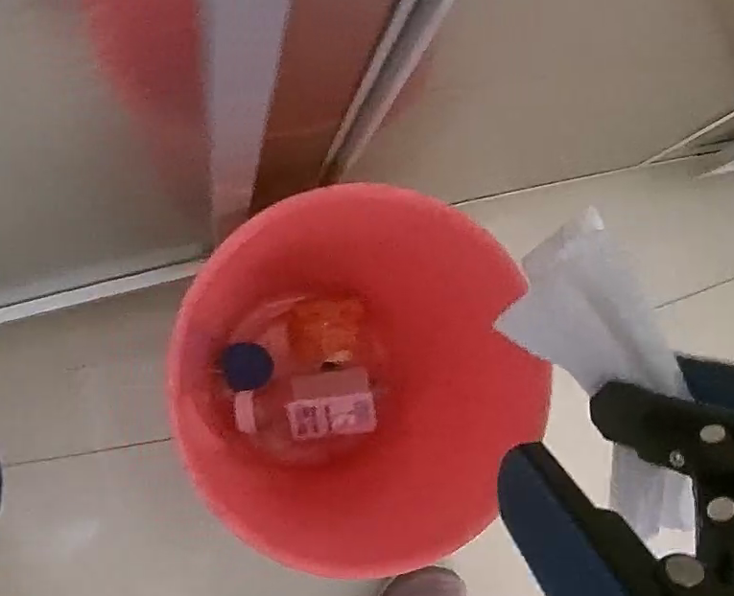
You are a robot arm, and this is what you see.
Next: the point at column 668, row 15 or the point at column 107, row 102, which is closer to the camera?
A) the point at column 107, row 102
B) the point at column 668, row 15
A
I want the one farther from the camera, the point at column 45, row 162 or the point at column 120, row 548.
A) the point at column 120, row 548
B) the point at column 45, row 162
A
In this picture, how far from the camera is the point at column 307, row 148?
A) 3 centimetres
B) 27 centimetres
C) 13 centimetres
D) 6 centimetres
B
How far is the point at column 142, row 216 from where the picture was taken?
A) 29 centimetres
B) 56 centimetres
A
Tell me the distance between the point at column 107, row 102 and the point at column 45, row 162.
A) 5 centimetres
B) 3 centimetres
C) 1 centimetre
A
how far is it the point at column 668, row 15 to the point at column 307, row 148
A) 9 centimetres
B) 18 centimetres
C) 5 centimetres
B
